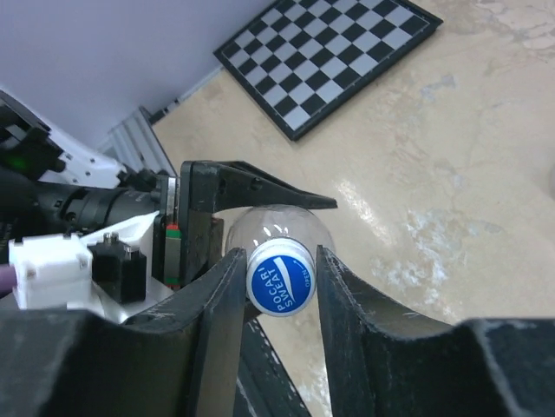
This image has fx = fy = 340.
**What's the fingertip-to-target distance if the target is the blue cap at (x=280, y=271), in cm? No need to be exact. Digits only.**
1

